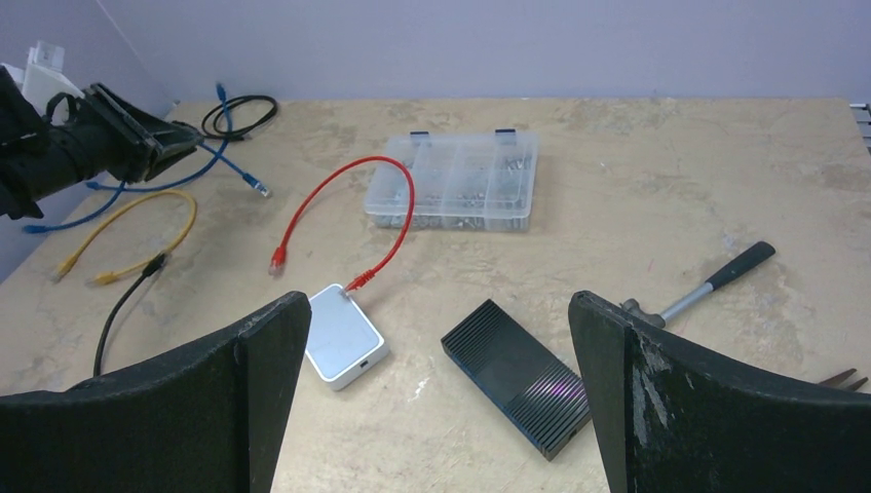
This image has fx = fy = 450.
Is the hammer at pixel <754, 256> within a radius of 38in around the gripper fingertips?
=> yes
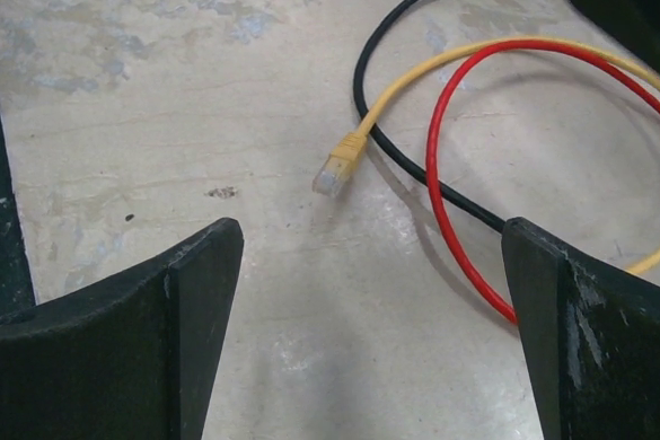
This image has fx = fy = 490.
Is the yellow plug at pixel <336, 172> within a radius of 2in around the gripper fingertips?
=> no
